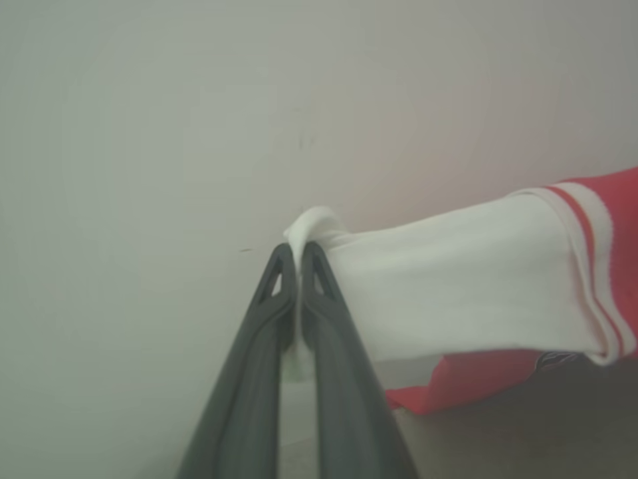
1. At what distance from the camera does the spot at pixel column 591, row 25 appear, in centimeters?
30.5 centimeters
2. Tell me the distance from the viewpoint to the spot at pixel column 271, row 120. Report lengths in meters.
0.332 meters
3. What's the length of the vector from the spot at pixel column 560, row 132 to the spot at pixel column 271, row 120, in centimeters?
31.1 centimeters
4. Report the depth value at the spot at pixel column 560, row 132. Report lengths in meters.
0.345 meters
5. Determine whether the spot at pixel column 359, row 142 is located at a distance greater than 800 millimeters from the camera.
no
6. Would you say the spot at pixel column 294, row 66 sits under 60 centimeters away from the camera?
yes
